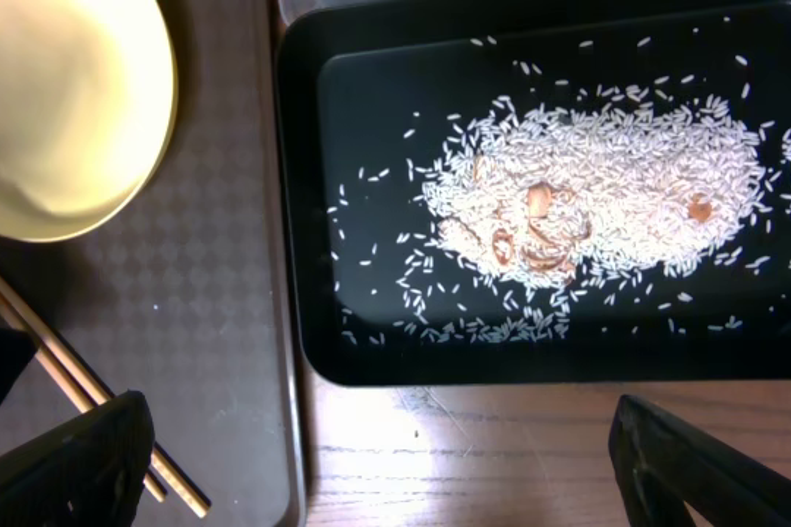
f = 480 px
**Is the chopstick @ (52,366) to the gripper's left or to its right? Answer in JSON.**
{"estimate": "left"}

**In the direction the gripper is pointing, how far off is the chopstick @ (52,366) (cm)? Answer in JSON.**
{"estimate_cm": 18.4}

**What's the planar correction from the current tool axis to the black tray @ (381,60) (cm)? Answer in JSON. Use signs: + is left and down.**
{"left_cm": -0.2, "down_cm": -6.3}

